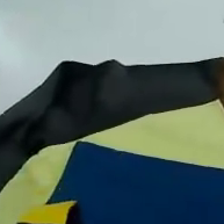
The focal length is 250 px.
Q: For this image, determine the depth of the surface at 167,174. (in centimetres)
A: 17.9 cm.
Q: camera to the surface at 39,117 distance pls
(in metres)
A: 0.274 m from the camera.
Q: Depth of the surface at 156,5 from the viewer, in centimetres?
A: 37.4 cm from the camera.
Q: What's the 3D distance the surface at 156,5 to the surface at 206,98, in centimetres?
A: ~23.4 cm
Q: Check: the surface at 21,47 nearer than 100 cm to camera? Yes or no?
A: Yes.
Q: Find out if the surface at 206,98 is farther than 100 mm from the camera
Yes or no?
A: Yes.
